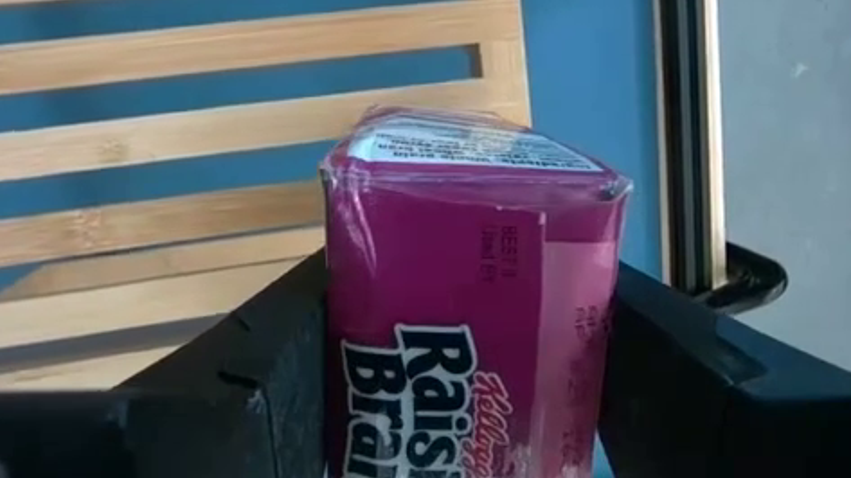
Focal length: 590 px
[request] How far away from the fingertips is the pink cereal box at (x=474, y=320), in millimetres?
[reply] 30 mm.
